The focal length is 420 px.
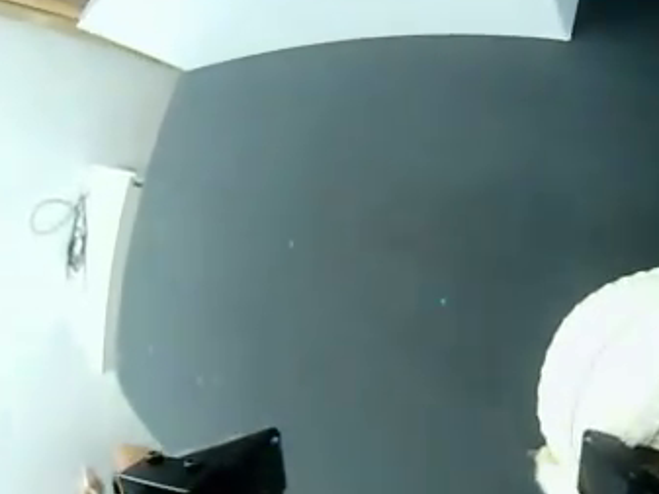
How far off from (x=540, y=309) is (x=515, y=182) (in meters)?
0.058

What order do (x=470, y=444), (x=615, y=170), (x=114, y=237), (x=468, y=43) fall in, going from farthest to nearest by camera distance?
1. (x=114, y=237)
2. (x=468, y=43)
3. (x=470, y=444)
4. (x=615, y=170)

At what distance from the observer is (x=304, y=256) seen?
0.243 m

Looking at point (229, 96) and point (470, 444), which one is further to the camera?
point (229, 96)

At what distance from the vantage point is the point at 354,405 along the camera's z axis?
0.207 m

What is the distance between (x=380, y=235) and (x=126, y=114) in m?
1.136

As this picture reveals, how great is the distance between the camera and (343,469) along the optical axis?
0.682ft

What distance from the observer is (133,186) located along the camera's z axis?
0.833 meters

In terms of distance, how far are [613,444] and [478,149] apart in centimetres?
14.4

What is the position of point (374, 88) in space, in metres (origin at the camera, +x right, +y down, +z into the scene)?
(0.022, -0.092, 0.228)

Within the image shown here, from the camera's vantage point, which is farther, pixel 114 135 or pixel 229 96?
pixel 114 135

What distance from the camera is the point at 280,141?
0.895 ft

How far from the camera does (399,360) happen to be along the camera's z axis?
193 mm

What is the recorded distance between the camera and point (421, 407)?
183 millimetres

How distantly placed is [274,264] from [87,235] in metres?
0.942

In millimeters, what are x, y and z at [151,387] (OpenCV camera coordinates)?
(-182, 129, 365)

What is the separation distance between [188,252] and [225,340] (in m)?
0.088

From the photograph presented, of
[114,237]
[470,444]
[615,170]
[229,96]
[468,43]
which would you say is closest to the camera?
[615,170]

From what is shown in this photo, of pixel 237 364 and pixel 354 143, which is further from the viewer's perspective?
pixel 237 364

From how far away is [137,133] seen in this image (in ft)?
3.660

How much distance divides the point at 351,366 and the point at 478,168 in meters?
0.119

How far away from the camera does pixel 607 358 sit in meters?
0.096

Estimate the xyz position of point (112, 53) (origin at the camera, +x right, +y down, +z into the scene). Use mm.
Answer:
(-647, -550, 968)
